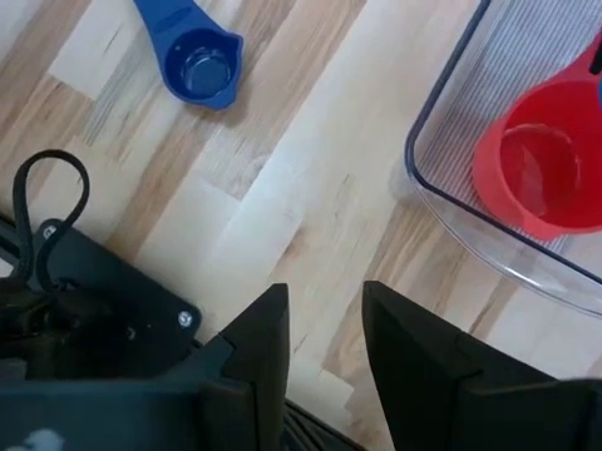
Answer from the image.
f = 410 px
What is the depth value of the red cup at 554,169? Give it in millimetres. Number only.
269

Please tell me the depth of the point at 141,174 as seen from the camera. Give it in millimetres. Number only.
286

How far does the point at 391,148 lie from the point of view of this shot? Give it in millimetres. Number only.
283

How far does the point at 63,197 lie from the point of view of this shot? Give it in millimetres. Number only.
287

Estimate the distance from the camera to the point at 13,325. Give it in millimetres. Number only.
146

